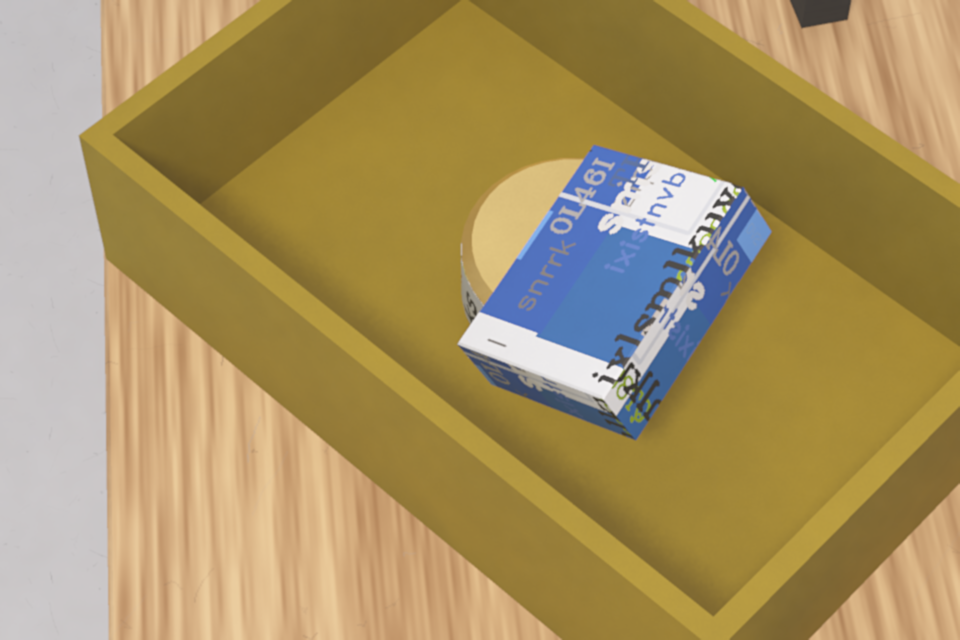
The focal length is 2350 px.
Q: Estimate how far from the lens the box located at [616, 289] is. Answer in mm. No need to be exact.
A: 796 millimetres.
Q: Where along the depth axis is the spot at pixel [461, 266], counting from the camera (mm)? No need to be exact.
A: 869 millimetres.
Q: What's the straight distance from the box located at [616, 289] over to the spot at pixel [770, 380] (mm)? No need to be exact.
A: 102 millimetres.
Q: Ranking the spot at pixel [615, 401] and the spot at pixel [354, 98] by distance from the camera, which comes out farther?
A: The spot at pixel [354, 98].
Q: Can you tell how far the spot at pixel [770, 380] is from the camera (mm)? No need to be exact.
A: 871 millimetres.
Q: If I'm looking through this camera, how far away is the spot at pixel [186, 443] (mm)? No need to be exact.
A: 859 millimetres.
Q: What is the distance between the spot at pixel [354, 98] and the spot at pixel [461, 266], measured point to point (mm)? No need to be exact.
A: 115 millimetres.
